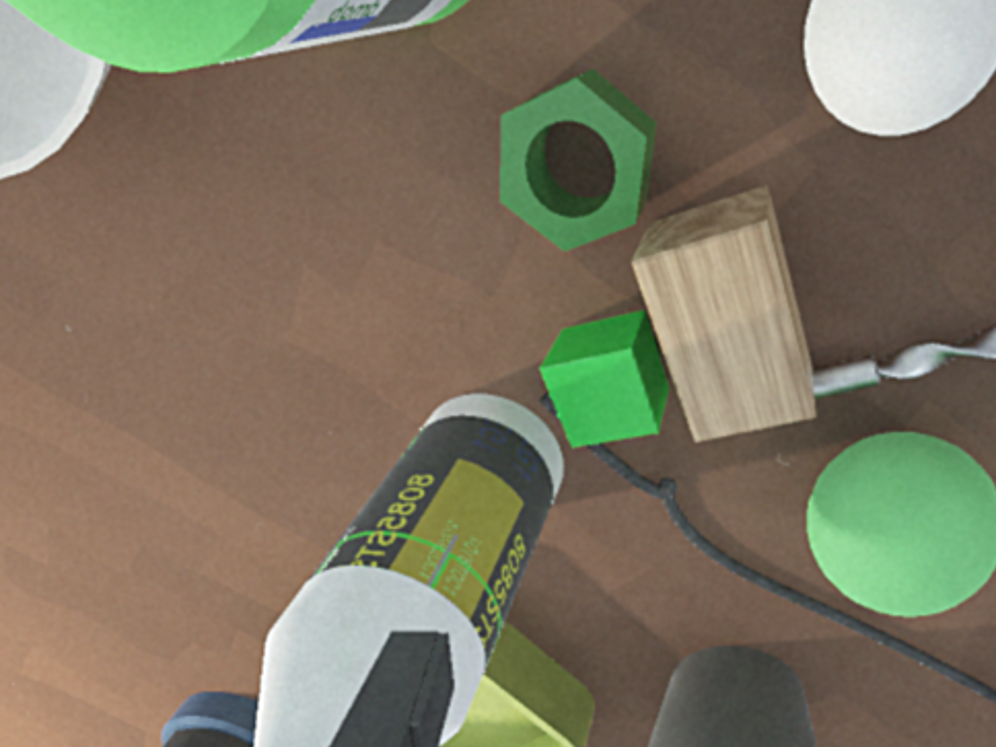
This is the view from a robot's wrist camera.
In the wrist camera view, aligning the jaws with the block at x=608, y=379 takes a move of 2.6 cm left and 0.5 cm up.
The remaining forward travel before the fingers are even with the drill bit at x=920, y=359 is 12.0 cm.
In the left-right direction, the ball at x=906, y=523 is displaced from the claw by 5.6 cm right.
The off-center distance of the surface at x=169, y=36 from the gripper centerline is 9.2 cm left.
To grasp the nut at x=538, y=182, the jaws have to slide left.
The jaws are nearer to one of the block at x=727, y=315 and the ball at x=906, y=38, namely the block.
